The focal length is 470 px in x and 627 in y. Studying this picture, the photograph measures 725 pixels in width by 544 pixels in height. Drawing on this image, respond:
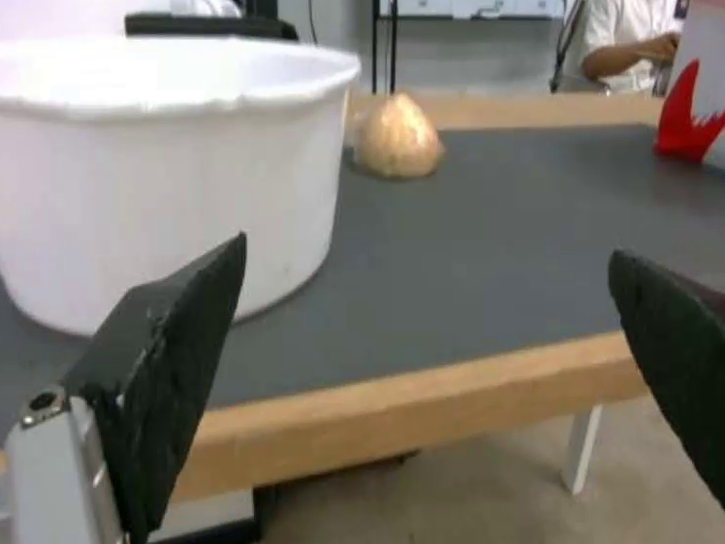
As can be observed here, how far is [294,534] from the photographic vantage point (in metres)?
1.139

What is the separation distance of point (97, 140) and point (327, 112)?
0.107 metres

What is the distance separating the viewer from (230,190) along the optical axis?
0.753ft

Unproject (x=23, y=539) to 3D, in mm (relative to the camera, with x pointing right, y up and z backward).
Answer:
(-43, -25, -62)

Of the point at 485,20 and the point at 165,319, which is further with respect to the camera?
the point at 485,20

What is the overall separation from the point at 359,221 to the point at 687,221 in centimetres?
29.0

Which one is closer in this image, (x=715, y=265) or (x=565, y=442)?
(x=715, y=265)

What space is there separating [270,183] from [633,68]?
205.2cm

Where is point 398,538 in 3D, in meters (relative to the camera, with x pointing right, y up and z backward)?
(0.088, -0.477, -1.126)

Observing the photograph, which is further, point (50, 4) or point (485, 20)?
point (485, 20)

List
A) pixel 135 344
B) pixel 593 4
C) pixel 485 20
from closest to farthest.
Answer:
1. pixel 135 344
2. pixel 593 4
3. pixel 485 20

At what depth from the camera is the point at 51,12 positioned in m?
0.699

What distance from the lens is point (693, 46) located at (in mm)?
506

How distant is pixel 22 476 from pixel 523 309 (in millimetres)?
258

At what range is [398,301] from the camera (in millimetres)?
289

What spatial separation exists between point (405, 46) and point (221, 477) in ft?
9.724

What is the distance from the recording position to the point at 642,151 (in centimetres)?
58.4

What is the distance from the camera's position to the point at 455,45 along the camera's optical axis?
3004 mm

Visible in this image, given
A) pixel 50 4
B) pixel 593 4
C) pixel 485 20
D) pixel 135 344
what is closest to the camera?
pixel 135 344

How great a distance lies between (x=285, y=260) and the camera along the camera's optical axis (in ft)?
0.896

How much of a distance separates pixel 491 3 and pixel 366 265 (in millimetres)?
2864

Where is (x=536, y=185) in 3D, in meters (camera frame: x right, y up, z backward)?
(0.180, 0.067, -0.479)

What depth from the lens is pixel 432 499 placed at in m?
1.214
